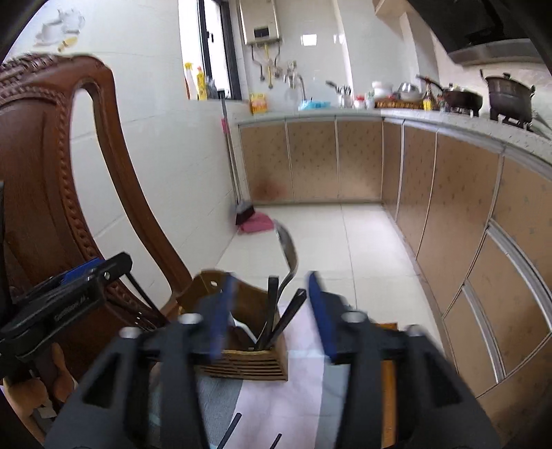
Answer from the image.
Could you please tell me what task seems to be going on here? Sorting utensils into a holder
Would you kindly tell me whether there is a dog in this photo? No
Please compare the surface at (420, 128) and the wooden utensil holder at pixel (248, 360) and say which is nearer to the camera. the wooden utensil holder at pixel (248, 360)
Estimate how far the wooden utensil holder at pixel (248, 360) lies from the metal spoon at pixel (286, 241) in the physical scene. 167 millimetres
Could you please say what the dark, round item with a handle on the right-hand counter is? It is a cooking pot.
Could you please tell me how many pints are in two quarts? Four pints
